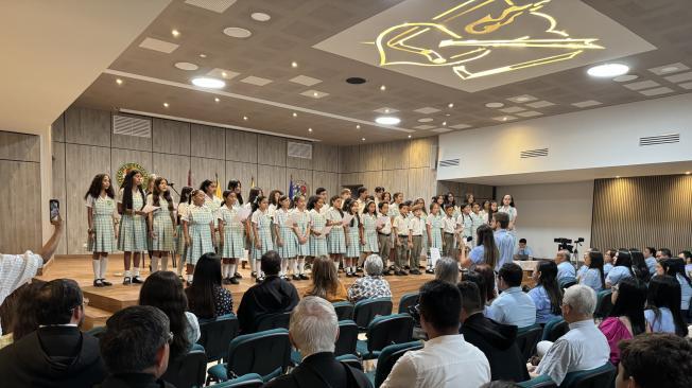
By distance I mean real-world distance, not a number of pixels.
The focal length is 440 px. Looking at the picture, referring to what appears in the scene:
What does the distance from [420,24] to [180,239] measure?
4.30 metres

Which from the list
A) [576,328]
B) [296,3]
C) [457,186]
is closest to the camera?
[576,328]

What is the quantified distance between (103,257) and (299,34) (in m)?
3.82

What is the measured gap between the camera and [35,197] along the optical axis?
8.12 metres

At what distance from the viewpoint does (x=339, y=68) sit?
7.35 metres

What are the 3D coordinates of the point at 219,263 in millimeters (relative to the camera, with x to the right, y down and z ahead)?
(-854, 468, 2971)

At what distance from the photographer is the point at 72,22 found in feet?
11.7

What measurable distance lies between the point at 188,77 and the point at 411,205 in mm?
4714

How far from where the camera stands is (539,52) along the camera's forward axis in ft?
22.2

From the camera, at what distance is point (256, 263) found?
21.4 feet

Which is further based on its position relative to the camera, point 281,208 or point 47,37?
point 281,208

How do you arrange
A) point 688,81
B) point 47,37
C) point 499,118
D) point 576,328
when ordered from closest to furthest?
point 576,328
point 47,37
point 688,81
point 499,118

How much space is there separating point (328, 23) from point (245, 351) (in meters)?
4.39

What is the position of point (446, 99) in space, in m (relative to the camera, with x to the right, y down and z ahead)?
(2.11, -2.00, 9.27)

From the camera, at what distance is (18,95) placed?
548cm

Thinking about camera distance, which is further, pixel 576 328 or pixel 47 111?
pixel 47 111

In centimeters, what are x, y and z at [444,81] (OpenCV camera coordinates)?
(180, -207, 808)

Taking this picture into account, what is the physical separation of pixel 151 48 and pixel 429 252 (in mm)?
6102

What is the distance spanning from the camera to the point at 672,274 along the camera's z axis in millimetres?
4727

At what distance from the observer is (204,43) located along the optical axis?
624 centimetres

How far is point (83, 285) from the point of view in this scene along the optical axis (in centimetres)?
559

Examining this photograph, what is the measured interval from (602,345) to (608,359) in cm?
11
